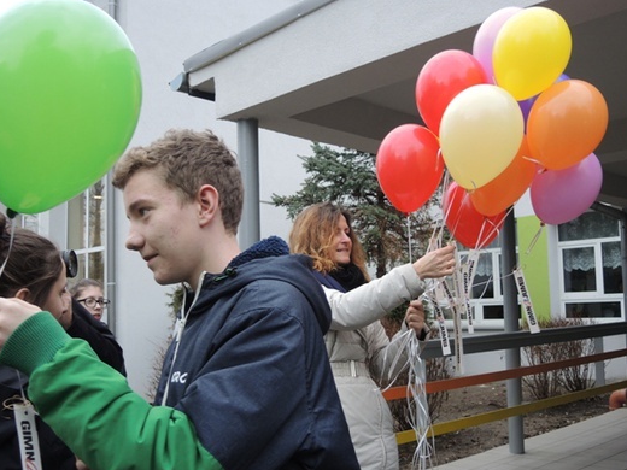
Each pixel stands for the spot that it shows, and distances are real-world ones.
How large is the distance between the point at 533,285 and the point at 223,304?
13563mm

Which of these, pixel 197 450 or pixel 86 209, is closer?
pixel 197 450

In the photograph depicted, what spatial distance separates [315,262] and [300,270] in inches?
56.3

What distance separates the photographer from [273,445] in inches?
44.0

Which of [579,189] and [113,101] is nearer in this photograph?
[113,101]

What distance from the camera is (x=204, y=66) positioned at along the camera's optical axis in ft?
16.6

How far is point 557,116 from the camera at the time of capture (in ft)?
9.09

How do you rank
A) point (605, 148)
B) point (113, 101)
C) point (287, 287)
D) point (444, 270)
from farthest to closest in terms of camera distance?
point (605, 148) → point (444, 270) → point (113, 101) → point (287, 287)

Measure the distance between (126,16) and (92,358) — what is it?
1013 centimetres

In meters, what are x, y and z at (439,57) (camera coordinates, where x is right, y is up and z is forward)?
(0.59, 0.84, 3.01)

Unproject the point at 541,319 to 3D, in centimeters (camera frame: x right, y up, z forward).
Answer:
(447, -166, 1228)

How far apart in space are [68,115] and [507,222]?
578 cm

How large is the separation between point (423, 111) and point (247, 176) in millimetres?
1735

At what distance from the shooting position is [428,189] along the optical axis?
3141 mm

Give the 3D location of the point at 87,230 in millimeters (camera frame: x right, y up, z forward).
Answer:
(-4111, 73, 11671)

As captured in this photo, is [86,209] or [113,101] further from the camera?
[86,209]

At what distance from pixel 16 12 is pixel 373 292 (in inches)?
60.8

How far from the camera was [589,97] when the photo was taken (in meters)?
2.81

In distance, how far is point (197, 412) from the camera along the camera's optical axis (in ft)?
3.57

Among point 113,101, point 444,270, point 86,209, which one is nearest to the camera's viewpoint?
point 113,101

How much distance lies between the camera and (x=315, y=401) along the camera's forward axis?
119 cm

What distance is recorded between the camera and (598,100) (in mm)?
2836

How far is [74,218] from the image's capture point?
12299mm
